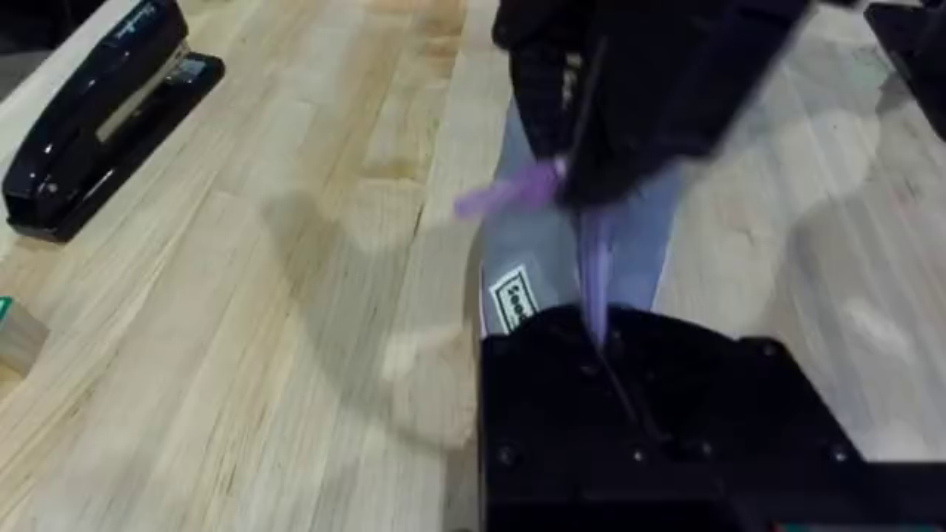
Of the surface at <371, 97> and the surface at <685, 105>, the surface at <371, 97> is lower.
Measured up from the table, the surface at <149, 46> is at 50mm.
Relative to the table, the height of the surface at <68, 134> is 40mm.
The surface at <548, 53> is 148mm above the table.
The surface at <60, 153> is 36mm above the table.
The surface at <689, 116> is 165mm above the table.
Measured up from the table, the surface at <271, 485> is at 0mm.
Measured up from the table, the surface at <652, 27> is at 181mm.
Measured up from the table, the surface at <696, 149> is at 154mm.
